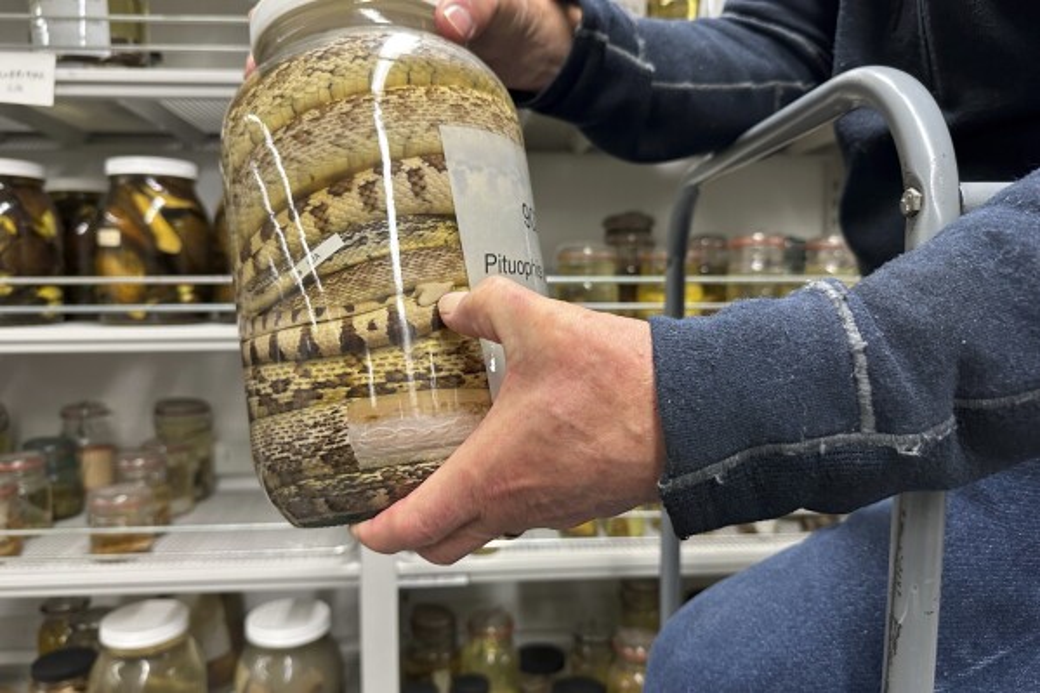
* **the white jar lid near (x=150, y=167) ↔ the jar with white lid near (x=151, y=238) distance (m):** 0.097
* **the spot at (x=1032, y=19) compared to the jar with white lid near (x=151, y=238), nearer:** spot at (x=1032, y=19)
* **camera depth of the spot at (x=238, y=534) (m):** 1.550
